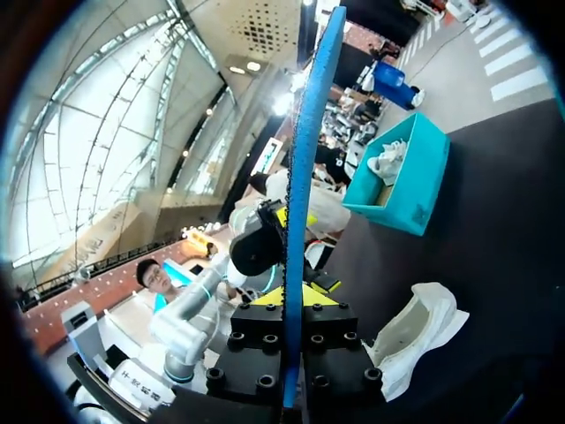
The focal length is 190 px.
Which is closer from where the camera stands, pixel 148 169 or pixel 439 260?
pixel 439 260

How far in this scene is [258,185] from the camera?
1.724 meters

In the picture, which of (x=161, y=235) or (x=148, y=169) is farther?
(x=161, y=235)

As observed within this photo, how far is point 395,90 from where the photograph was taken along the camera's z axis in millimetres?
2040

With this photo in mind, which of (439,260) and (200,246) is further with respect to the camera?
(200,246)

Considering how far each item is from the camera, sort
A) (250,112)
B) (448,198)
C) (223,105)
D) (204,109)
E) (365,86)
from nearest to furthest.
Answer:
(448,198) → (365,86) → (204,109) → (223,105) → (250,112)

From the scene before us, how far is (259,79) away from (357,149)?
15.063 feet

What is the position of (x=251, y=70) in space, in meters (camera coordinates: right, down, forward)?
(-1.561, -5.237, 4.966)

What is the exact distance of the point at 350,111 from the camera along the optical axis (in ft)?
13.156

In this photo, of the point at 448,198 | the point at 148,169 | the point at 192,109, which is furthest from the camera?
the point at 192,109

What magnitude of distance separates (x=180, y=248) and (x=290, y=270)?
5517mm

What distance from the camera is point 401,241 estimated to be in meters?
0.464

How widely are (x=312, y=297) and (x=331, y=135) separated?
5347 millimetres

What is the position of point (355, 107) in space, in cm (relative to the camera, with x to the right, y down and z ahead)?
(157.3, -286.6, 406.2)

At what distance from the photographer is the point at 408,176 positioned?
1.194ft

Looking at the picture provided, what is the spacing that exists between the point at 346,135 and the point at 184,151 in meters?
4.946

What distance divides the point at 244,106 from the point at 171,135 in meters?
2.887

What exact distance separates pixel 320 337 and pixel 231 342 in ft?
0.122

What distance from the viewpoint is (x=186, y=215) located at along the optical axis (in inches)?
237.32

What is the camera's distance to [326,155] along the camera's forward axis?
1.872 metres

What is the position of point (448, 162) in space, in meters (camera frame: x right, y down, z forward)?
(0.415, -0.149, 0.358)

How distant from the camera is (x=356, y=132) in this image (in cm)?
429.4

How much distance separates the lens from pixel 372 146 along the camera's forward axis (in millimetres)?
682
